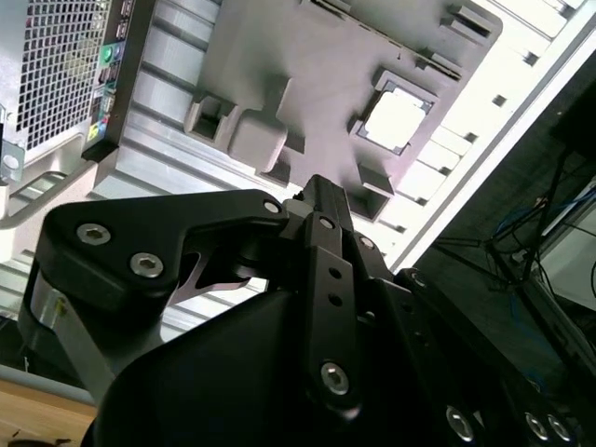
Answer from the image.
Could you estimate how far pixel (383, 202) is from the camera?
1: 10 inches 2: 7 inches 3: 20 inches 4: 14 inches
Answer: 4
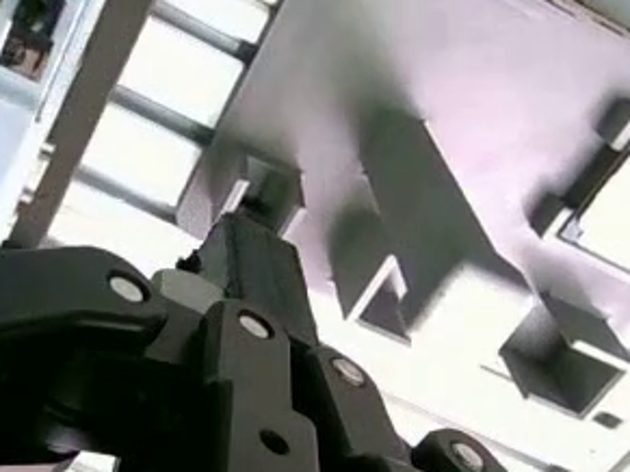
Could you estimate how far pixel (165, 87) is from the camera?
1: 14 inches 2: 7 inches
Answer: 1
